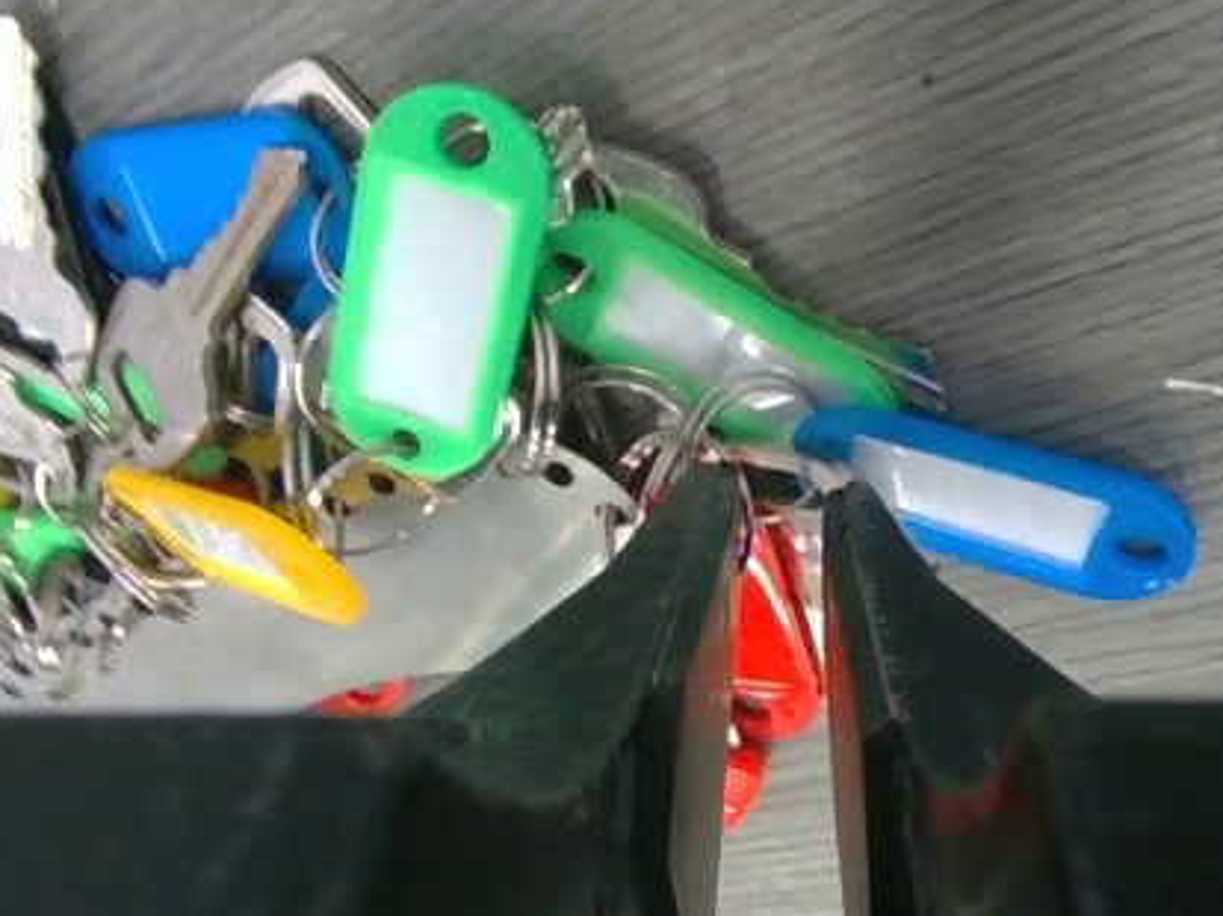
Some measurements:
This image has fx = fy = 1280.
Prompt: Which horizontal direction does the blue-tagged key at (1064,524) take toward the green tag at (429,323) in this image, right or left?
Response: left

Prompt: Where is the blue-tagged key vertically in the frame compared to the green tag at (429,323), up or down?
Response: down

Prompt: Would you say the green tag at (429,323) is wider than 40 mm? (Y/N)
Response: N

Prompt: To place the yellow tag at (231,539) at the horizontal centre of the image, should we move it left or right?
Response: right

